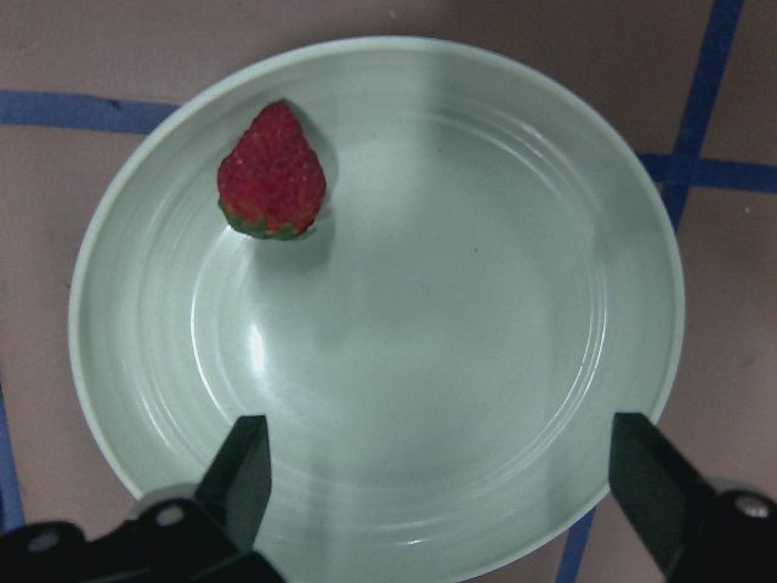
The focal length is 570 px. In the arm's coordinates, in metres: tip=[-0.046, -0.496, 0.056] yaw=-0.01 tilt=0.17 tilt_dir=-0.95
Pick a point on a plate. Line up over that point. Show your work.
Plate: pixel (441, 351)
Going straight down, the gripper lands at: (419, 354)
Offset right in the picture ≈ 0.007 m
Offset up in the picture ≈ 0.001 m
Picture right, in the arm's axes = (cos(yaw), sin(yaw)) = (cos(-0.01), sin(-0.01)) = (1.000, -0.010)
Picture up, in the arm's axes = (-sin(yaw), cos(yaw)) = (0.010, 1.000)
Move = offset right · picture right + offset up · picture up = 0.007 · (1.000, -0.010) + 0.001 · (0.010, 1.000) = (0.007, 0.001) m
Goal = tip + move = (-0.046, -0.496) + (0.007, 0.001) = (-0.039, -0.495) m
Length of the move = √(0.007² + 0.001²) = 0.007 m
Lined up to begin with (within 0.02 m)? 0.007 < 0.02, so yes
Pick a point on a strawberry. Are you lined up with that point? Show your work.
Strawberry: pixel (271, 181)
Going straight down, the gripper lands at: (419, 354)
Offset right in the picture ≈ -0.045 m
Offset up in the picture ≈ 0.066 m
Picture right, in the arm's axes = (cos(yaw), sin(yaw)) = (cos(-0.01), sin(-0.01)) = (1.000, -0.010)
Picture up, in the arm's axes = (-sin(yaw), cos(yaw)) = (0.010, 1.000)
Move = offset right · picture right + offset up · picture up = -0.045 · (1.000, -0.010) + 0.066 · (0.010, 1.000) = (-0.044, 0.066) m
Goal = tip + move = (-0.046, -0.496) + (-0.044, 0.066) = (-0.090, -0.430) m
Length of the move = √((-0.044)² + 0.066²) = 0.079 m
Lined up (within 0.02 m)? 0.079 ≥ 0.02, so no
